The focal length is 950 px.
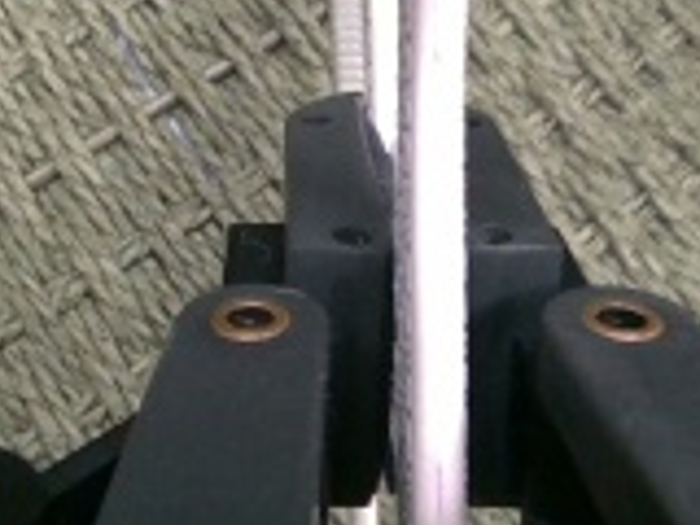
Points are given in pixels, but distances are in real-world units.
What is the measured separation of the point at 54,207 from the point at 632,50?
12.4cm

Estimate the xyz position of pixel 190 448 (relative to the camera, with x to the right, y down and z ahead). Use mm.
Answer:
(-11, 12, 65)

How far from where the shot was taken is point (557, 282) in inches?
3.49

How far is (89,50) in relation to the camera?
191 mm

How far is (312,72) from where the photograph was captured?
0.195 m

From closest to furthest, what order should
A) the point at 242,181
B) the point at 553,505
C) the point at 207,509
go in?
1. the point at 207,509
2. the point at 553,505
3. the point at 242,181

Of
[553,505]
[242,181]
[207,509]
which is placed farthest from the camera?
[242,181]

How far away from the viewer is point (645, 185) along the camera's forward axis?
0.641 feet

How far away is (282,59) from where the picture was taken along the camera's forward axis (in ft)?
0.638

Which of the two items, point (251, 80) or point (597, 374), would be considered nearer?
point (597, 374)

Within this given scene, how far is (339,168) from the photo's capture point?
103 mm

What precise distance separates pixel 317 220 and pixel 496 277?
0.058 ft

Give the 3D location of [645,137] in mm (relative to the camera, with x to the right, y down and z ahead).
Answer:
(61, -26, 197)

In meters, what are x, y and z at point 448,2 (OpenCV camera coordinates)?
(0.008, -0.020, 0.072)

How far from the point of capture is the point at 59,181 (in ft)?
0.607

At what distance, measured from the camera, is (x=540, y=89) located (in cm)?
19.7

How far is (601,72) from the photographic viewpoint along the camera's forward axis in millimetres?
199

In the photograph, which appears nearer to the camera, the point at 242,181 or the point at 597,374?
the point at 597,374

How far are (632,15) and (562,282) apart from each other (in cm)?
13.2

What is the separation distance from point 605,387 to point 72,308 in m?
0.130

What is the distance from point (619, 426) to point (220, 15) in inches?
5.85

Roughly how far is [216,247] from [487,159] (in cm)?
9.2

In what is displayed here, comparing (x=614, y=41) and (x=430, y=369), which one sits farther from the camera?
(x=614, y=41)
